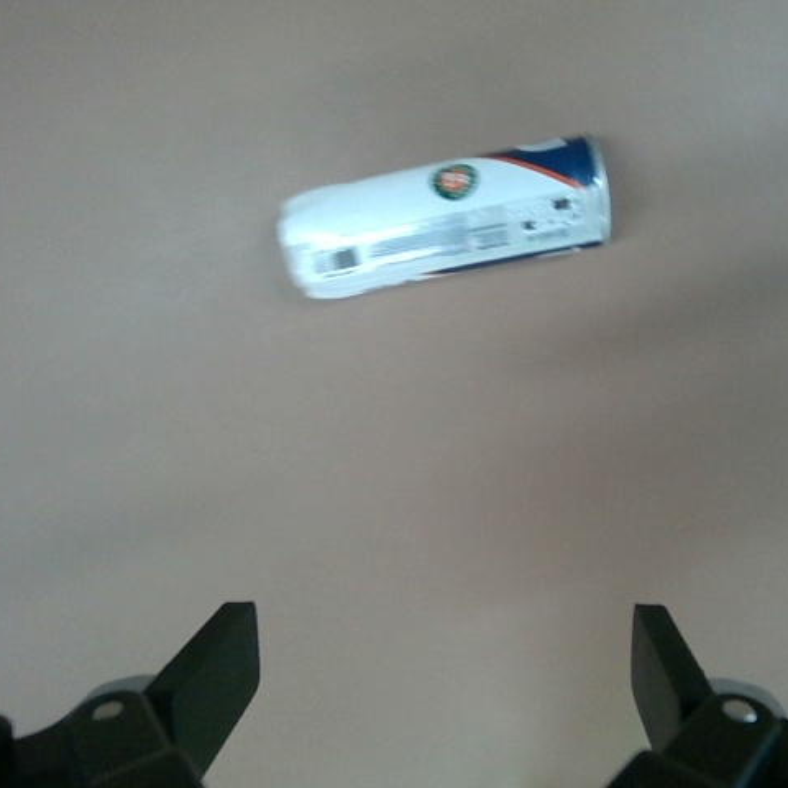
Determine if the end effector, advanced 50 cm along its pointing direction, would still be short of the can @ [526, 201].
No

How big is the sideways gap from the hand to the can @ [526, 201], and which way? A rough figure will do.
Best guess: 3 cm right.

